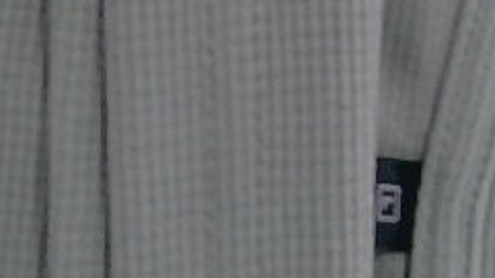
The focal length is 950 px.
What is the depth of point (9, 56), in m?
0.134
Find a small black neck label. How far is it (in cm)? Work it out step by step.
Pixel: (395, 174)
Edge pixels: (393, 249), (399, 158)
Apparent size = √((399 − 393)² + (249 − 158)²) = 91 px
True size ≈ 1.4 cm
Depth = focal length × true size ÷ apparent size = 950 × 1.4 ÷ 91 = 14.6 cm
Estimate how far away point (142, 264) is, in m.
0.139
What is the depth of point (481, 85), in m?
0.147
